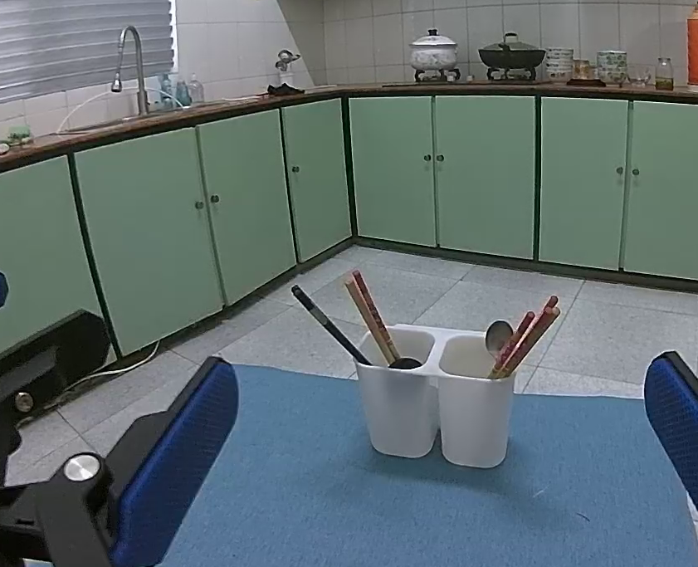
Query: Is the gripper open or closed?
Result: Open
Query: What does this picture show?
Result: A gripper with blue pads faces a white two-part holder of utensils on a blue surface, in a kitchen with green cabinets.
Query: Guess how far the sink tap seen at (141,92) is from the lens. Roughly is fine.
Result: I'd say 1.9 m.
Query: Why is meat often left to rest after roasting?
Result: Resting helps the meat keep its juices when it is cut.
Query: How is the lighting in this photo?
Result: Fairly even and soft
